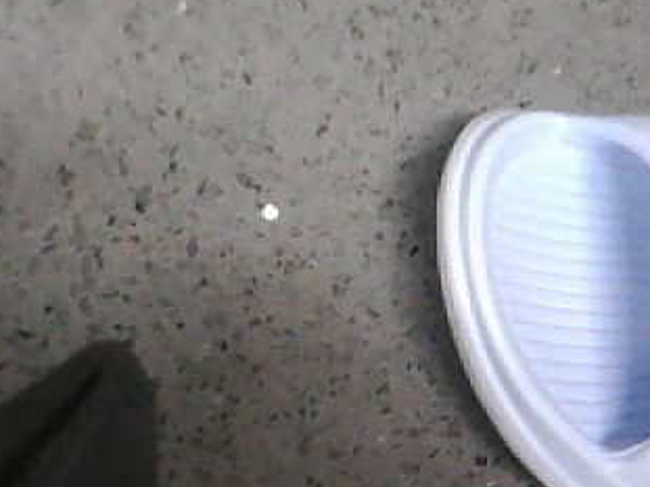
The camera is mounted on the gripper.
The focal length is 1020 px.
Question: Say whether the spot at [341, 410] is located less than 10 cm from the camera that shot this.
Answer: no

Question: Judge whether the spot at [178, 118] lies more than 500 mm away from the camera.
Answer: no

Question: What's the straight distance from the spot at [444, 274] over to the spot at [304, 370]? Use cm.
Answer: approximately 3.7 cm

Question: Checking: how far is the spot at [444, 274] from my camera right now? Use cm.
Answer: approximately 21.8 cm

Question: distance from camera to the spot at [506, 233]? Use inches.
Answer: approximately 8.8 in

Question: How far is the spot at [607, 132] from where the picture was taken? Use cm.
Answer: approximately 23.2 cm

